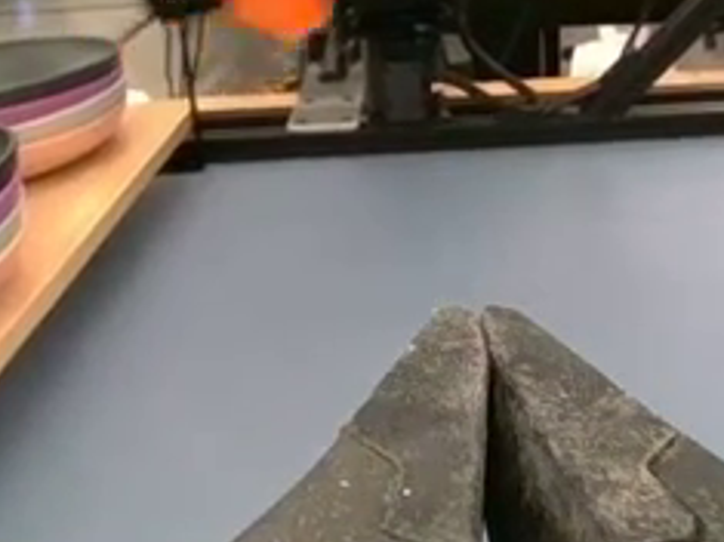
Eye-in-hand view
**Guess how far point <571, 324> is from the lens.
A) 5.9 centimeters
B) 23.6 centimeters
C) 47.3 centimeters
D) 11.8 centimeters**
C

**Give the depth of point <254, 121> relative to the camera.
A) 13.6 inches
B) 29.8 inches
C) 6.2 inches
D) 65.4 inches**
B

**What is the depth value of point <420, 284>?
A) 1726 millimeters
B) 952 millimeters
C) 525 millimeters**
C

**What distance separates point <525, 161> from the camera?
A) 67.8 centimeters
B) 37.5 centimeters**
A

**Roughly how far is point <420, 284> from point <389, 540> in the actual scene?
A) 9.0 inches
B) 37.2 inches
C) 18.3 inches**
C

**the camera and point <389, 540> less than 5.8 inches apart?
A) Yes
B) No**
A

